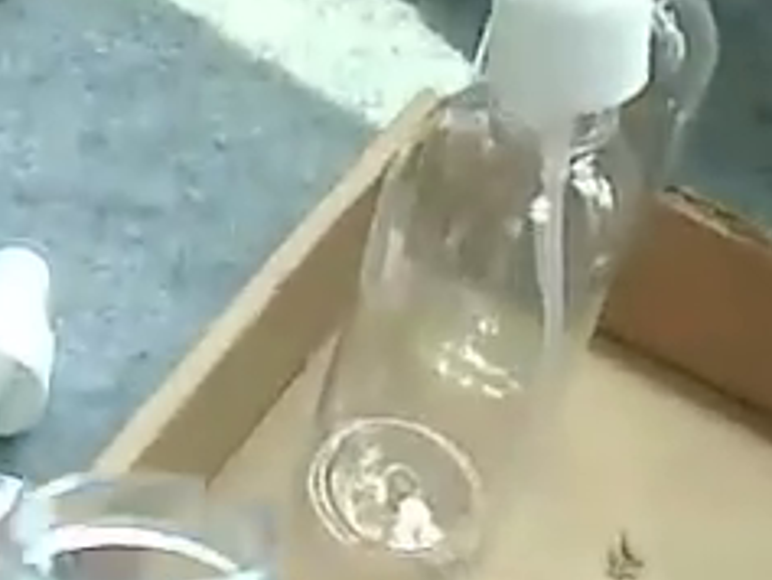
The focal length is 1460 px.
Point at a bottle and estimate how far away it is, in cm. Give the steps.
Position in the image: (513, 200)
Endpoints: (420, 134), (636, 210)
Apparent size = √((636 − 420)² + (210 − 134)²) = 229 px
Actual size ≈ 3.5 cm
Distance = focal length × actual size / apparent size = 1460 × 3.5 / 229 = 22.3 cm
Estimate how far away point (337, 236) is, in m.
0.294
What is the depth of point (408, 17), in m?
0.403
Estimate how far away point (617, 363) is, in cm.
32.7
